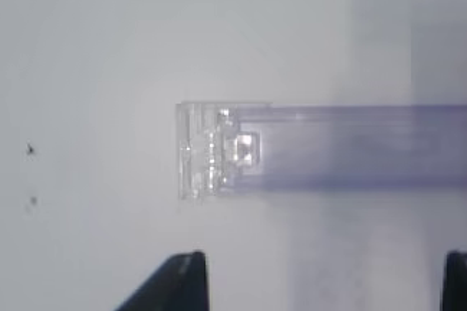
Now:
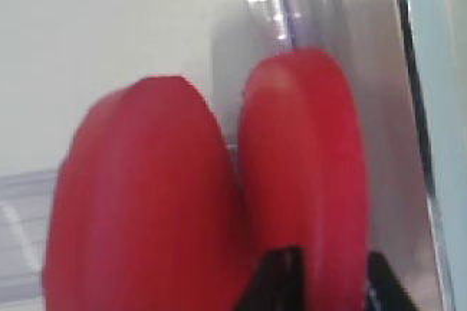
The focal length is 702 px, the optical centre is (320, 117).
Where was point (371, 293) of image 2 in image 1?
on the gripper
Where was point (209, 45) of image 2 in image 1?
out of view
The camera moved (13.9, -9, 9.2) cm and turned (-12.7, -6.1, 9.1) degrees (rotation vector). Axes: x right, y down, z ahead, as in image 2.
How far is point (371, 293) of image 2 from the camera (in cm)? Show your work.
Match in image 1: it moves with the camera, so can't triangulate
Depth ~ 9.9 cm
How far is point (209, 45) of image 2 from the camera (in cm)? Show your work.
Match in image 1: out of view, so can't triangulate
Depth ~ 16.8 cm
